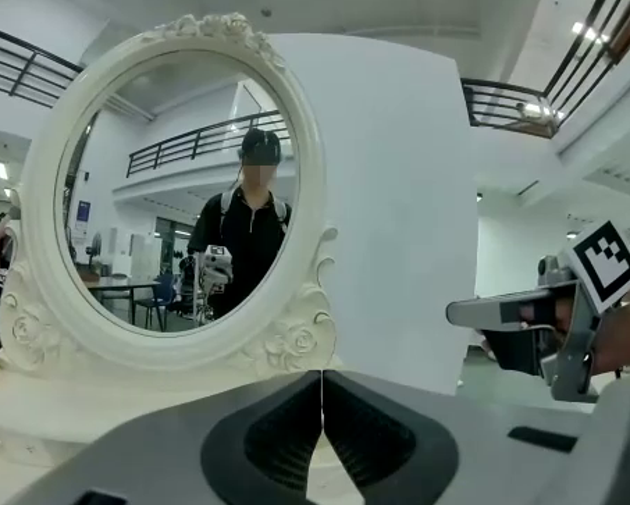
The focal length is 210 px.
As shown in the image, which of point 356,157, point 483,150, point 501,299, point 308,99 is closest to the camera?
point 501,299

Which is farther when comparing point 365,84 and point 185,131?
point 185,131

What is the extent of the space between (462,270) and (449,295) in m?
0.090

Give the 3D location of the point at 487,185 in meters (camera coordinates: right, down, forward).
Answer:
(2.946, -1.213, 2.953)

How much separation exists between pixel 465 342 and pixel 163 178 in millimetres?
5149

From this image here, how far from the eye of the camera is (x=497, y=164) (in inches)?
103.48

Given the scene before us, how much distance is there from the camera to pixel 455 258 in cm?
59.4

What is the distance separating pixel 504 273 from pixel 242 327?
4.095 metres

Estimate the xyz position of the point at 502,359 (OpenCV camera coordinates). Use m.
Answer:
(0.193, 0.106, 0.154)

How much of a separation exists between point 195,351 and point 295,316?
0.616 feet

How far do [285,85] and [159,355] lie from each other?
55.4 cm

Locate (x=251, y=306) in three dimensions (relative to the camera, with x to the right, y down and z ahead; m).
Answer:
(-0.109, 0.091, 0.341)

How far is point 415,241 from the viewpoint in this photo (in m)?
0.643

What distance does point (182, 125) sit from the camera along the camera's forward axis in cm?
385.3

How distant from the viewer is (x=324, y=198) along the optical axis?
408 mm

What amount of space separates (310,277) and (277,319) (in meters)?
0.101

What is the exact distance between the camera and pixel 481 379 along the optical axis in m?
2.076

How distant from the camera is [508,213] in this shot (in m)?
2.881

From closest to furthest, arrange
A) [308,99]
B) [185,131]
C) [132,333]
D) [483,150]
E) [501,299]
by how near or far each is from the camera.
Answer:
[501,299], [132,333], [308,99], [483,150], [185,131]

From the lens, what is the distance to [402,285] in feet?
2.094

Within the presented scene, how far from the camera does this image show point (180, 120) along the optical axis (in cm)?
391.1

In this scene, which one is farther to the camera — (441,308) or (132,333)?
(441,308)
